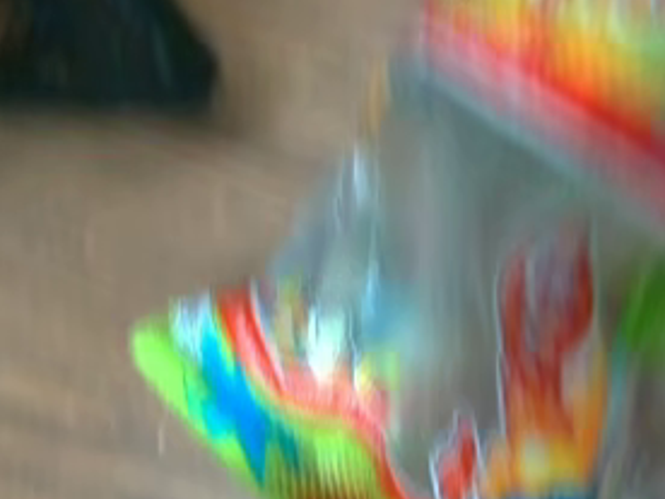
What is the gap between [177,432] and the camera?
0.21m

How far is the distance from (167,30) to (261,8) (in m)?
0.05

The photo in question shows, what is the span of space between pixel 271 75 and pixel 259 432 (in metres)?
0.09

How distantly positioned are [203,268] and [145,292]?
20mm

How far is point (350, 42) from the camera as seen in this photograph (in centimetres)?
19.8

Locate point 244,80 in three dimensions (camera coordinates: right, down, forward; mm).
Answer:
(-23, -44, 207)

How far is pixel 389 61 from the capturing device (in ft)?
0.64

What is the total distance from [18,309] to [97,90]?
4.14 inches

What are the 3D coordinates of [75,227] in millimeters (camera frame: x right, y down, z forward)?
(-76, -7, 224)

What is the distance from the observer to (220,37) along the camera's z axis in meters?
0.21

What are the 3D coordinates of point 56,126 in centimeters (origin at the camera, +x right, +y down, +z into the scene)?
(-8.2, -3.7, 22.7)

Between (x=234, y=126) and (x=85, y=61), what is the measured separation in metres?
0.06

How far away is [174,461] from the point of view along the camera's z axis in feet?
0.70

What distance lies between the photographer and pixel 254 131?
20.6 cm

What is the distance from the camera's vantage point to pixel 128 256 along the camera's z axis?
0.22m

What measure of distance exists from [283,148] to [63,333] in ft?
0.29

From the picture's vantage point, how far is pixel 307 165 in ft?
0.66

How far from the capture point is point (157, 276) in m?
0.21
